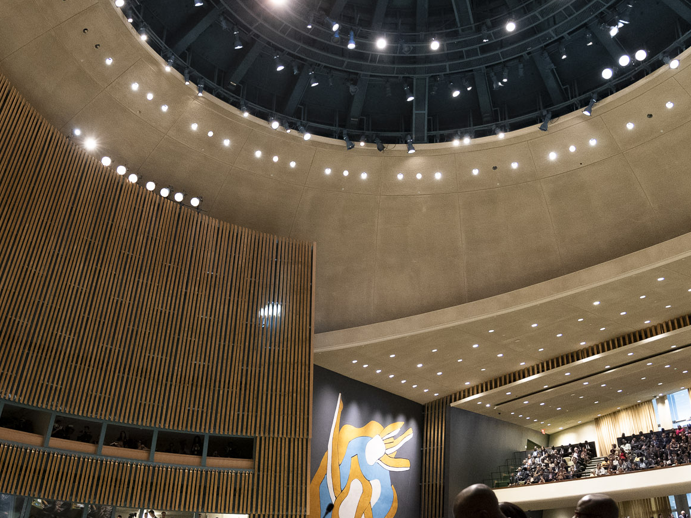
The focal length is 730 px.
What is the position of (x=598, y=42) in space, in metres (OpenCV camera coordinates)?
(4.98, -4.30, 15.88)

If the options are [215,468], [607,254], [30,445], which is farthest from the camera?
[607,254]

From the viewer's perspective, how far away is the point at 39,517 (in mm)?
12197

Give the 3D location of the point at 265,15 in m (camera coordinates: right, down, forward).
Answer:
(-1.62, -4.81, 14.86)

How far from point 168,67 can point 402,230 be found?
22.6 ft

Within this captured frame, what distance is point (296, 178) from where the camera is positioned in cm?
1708

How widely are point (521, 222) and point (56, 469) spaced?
38.0ft

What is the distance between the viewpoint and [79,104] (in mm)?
14446

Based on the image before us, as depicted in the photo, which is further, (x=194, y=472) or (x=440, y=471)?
(x=440, y=471)

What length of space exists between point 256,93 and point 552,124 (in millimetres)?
6238

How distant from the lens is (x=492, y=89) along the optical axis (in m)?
16.8

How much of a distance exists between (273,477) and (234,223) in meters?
6.10

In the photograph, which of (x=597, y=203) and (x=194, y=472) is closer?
(x=194, y=472)

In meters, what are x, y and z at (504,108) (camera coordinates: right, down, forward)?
(3.37, -3.23, 16.82)

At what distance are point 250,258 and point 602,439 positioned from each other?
614 inches

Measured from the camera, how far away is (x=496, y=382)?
20940 mm

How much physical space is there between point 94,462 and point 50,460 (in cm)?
87

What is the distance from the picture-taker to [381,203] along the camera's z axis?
58.5 ft

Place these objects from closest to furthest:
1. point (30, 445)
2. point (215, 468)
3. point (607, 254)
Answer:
point (30, 445) → point (215, 468) → point (607, 254)

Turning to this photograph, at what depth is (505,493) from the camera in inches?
830

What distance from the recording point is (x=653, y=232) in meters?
16.9

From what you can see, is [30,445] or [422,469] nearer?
[30,445]

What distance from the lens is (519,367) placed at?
20522 millimetres
